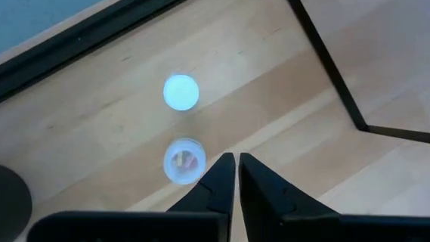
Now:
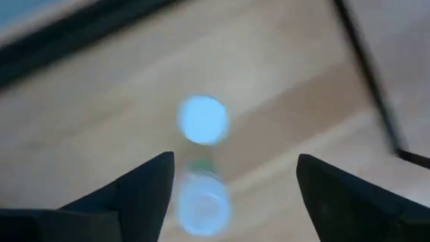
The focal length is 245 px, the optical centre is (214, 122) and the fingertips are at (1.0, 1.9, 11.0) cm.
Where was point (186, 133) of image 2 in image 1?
[170, 104]
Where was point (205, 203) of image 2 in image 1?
[188, 158]
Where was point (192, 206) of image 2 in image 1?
[176, 161]
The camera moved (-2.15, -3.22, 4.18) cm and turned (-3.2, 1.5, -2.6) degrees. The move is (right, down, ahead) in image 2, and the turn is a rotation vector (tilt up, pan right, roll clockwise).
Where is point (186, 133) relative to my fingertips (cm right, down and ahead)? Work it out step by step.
Match in image 1: (170, 104)
Lens distortion: small
Corrected for the turn = (170, 104) rotated by (3.2, -1.5, 2.6) degrees = (164, 88)
Parallax in y = 88 - 133 = -45 px
Pixels from centre = 88 - 122 = -34 px
Depth = (focal length * move down - pixels from centre * move ahead) / parallax = (245 * (-3.22) - (-34) * 4.18) / (-45) = (-788.9 - (-142.12)) / (-45) = -646.78 / (-45) = 14.4 cm
Right of the camera = (x - centre x) * depth / focal length = (186 - 214) * 14.4 / 245 = -1.6 cm
Down from the camera = (y - centre y) * depth / focal length = (133 - 122) * 14.4 / 245 = 0.6 cm
From the fingertips = (right, down, depth) - fingertips = (-1.6, 0.6, 14.4) - (1.0, 1.9, 11.0) = (-2.6, -1.3, 3.4) cm
Between the fingers? no
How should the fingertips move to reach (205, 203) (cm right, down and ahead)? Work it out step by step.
Match in image 1: (188, 158)
Lens distortion: small
Corrected for the turn = (188, 158) rotated by (3.2, -1.5, 2.6) degrees = (180, 143)
Parallax in y = 143 - 203 = -60 px
Pixels from centre = 143 - 122 = 21 px
Depth = (focal length * move down - pixels from centre * move ahead) / parallax = (245 * (-3.22) - 21 * 4.18) / (-60) = (-788.9 - 87.78) / (-60) = -876.68 / (-60) = 14.6 cm
Right of the camera = (x - centre x) * depth / focal length = (205 - 214) * 14.6 / 245 = -0.5 cm
Down from the camera = (y - centre y) * depth / focal length = (203 - 122) * 14.6 / 245 = 4.8 cm
From the fingertips = (right, down, depth) - fingertips = (-0.5, 4.8, 14.6) - (1.0, 1.9, 11.0) = (-1.5, 2.9, 3.6) cm
Between the fingers? no
